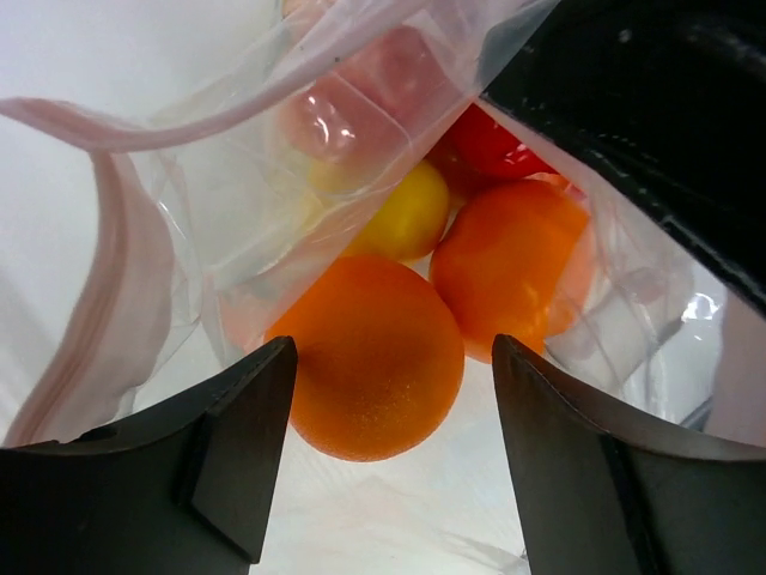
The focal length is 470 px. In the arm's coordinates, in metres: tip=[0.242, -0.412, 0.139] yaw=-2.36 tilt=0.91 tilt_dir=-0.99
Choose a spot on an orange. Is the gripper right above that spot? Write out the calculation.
Orange: pixel (371, 359)
Where the gripper would land: (385, 345)
Error right in the picture ≈ -0.005 m
Error up in the picture ≈ -0.005 m
Picture right, in the arm's axes = (cos(yaw), sin(yaw)) = (cos(-2.36), sin(-2.36)) = (-0.710, -0.704)
Picture up, in the arm's axes = (-sin(yaw), cos(yaw)) = (0.704, -0.710)
Move = error right * picture right + error up * picture up = -0.005 * (-0.710, -0.704) + (-0.005) * (0.704, -0.710) = (0.000, 0.007) m
Target = tip + move = (0.242, -0.412) + (0.000, 0.007) = (0.242, -0.405) m
Distance to move = sqrt(0.000^2 + 0.007^2) = 0.007 m
Lined up (within 0.02 m)? 0.007 < 0.02, so yes
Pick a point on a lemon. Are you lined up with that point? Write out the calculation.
Lemon: pixel (407, 216)
Where the gripper would land: (385, 345)
Error right in the picture ≈ 0.015 m
Error up in the picture ≈ 0.049 m
Picture right, in the arm's axes = (cos(yaw), sin(yaw)) = (cos(-2.36), sin(-2.36)) = (-0.710, -0.704)
Picture up, in the arm's axes = (-sin(yaw), cos(yaw)) = (0.704, -0.710)
Move = error right * picture right + error up * picture up = 0.015 * (-0.710, -0.704) + 0.049 * (0.704, -0.710) = (0.024, -0.045) m
Target = tip + move = (0.242, -0.412) + (0.024, -0.045) = (0.266, -0.457) m
Distance to move = sqrt(0.024^2 + (-0.045)^2) = 0.051 m
Lined up (within 0.02 m)? 0.051 >= 0.02, so no
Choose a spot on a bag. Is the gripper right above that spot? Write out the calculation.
Bag: pixel (132, 240)
Where the gripper would land: (385, 345)
Error right in the picture ≈ -0.110 m
Error up in the picture ≈ 0.046 m
Picture right, in the arm's axes = (cos(yaw), sin(yaw)) = (cos(-2.36), sin(-2.36)) = (-0.710, -0.704)
Picture up, in the arm's axes = (-sin(yaw), cos(yaw)) = (0.704, -0.710)
Move = error right * picture right + error up * picture up = -0.110 * (-0.710, -0.704) + 0.046 * (0.704, -0.710) = (0.110, 0.045) m
Target = tip + move = (0.242, -0.412) + (0.110, 0.045) = (0.352, -0.367) m
Distance to move = sqrt(0.110^2 + 0.045^2) = 0.119 m
Lined up (within 0.02 m)? 0.119 >= 0.02, so no
